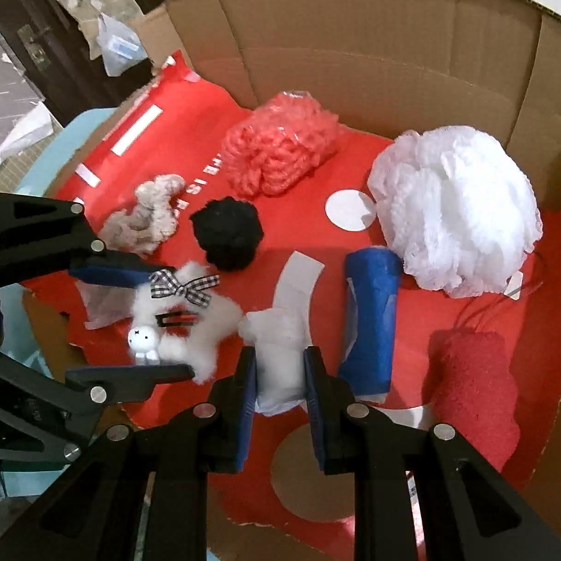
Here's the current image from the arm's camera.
How wide should I open the fingers to get around the black scrunchie?
A. 61 mm
B. 36 mm
Answer: B. 36 mm
Who is nearer to the camera, the red fuzzy cloth @ column 289, row 136 or the white cotton wad @ column 459, row 216?
A. the red fuzzy cloth
B. the white cotton wad
Answer: B. the white cotton wad
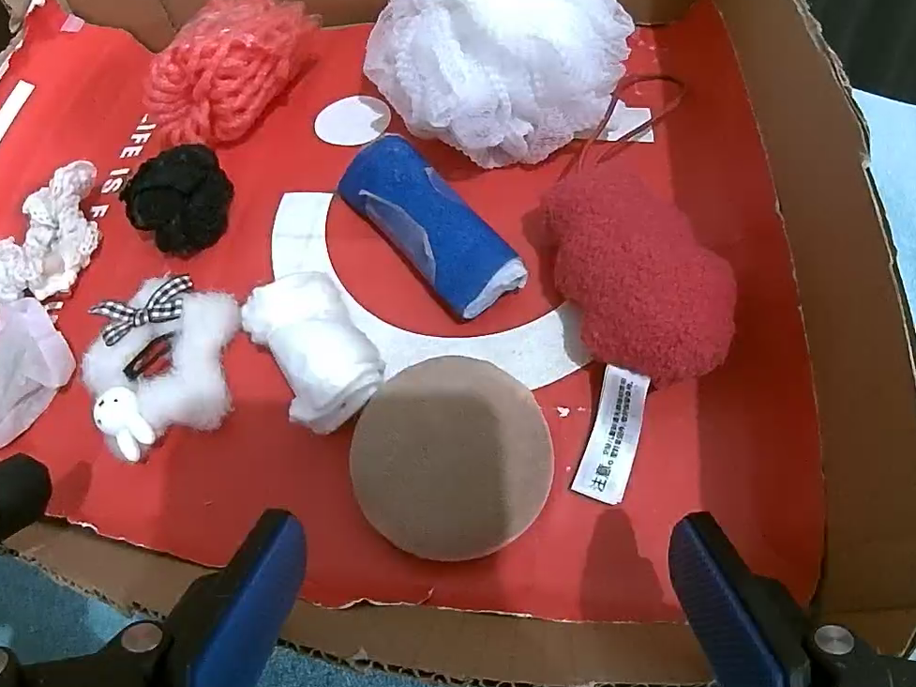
How wide should I open the fingers to get around the blue roll?
A. 12 mm
B. 25 mm
Answer: B. 25 mm
Who is nearer to the camera, the blue roll or the red fuzzy cloth @ column 657, row 299?
A. the blue roll
B. the red fuzzy cloth
Answer: B. the red fuzzy cloth
